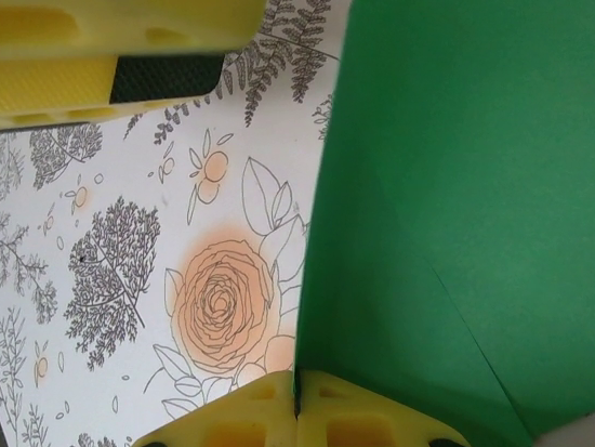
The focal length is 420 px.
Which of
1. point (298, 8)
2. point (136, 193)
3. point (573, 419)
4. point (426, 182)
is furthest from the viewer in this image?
point (136, 193)

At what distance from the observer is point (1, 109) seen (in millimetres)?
74

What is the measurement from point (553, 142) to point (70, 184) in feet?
0.614

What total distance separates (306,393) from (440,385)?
2.7cm

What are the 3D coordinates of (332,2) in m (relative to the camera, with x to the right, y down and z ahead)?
(0.010, -0.065, 0.124)

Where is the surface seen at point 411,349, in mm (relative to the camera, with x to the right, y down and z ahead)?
(24, 26, 88)

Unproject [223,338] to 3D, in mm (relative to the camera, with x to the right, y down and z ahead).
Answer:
(-21, 33, 119)

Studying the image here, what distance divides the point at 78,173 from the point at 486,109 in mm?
170

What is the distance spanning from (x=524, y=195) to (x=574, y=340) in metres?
0.027

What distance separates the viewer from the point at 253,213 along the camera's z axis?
123 millimetres

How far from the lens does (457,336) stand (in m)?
0.084

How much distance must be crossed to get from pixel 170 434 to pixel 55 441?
12.4cm

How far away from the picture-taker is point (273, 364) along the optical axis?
0.108 m

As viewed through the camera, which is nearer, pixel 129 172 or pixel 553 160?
pixel 553 160

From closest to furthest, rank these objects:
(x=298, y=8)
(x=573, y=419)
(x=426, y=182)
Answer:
(x=573, y=419) → (x=426, y=182) → (x=298, y=8)

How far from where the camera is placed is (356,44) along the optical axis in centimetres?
10.5

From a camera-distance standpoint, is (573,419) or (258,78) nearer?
(573,419)

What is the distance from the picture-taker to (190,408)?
0.393ft

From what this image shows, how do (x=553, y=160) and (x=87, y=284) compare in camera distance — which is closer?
(x=553, y=160)

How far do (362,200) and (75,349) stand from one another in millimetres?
129

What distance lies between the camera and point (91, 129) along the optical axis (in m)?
0.190

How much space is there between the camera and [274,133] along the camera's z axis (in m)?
0.126

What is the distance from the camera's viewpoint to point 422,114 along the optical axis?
0.094 m
